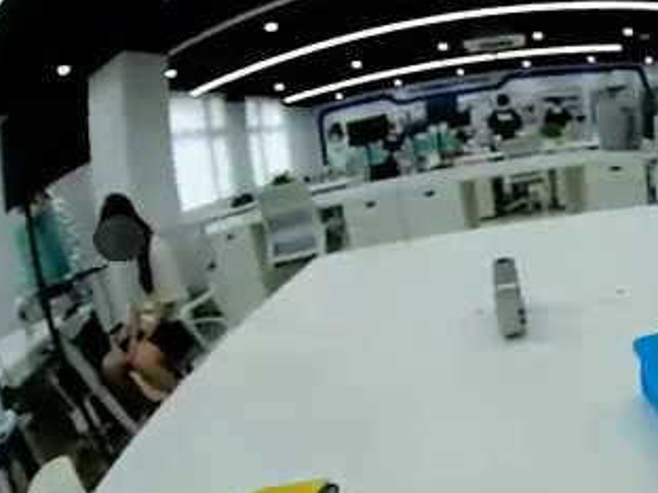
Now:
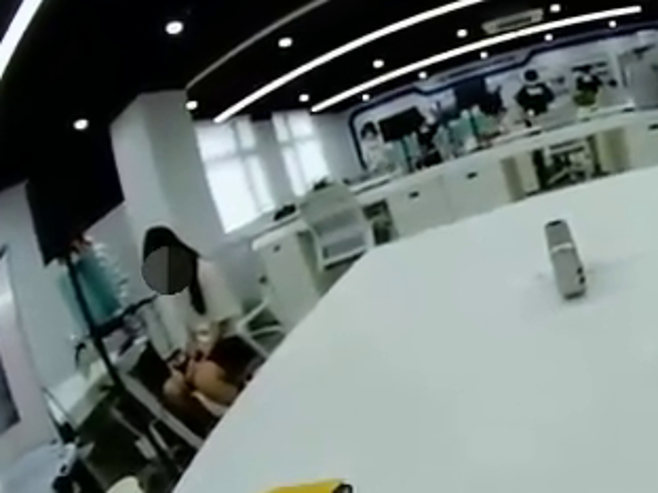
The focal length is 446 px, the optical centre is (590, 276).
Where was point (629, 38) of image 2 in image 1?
[604, 76]
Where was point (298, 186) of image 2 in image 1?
[259, 176]
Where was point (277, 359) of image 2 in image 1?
[220, 353]
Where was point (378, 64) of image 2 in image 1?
[356, 65]
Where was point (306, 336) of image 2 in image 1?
[252, 333]
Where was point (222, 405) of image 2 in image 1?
[161, 391]
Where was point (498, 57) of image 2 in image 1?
[474, 77]
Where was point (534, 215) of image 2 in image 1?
[485, 248]
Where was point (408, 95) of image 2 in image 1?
[379, 101]
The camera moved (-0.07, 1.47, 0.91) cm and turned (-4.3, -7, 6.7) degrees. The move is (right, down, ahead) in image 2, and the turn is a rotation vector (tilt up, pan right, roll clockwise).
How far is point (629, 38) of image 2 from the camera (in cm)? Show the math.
Match in image 1: (604, 76)
Lens distortion: too large to triangulate
Depth: about 482.9 cm
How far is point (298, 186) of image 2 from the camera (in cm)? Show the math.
Match in image 1: (259, 176)
Lens distortion: too large to triangulate
Depth: about 483.7 cm
